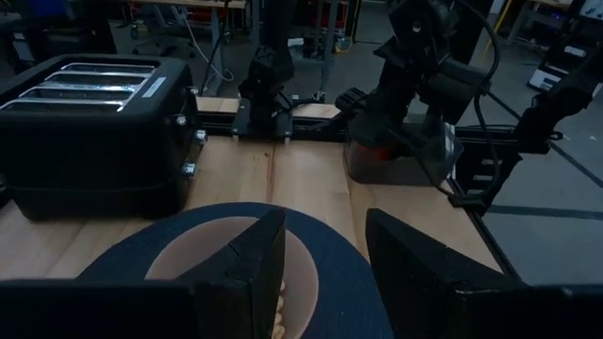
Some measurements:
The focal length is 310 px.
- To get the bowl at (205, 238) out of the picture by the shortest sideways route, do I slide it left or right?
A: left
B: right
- A
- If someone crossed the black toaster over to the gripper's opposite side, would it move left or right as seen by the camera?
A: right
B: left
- A
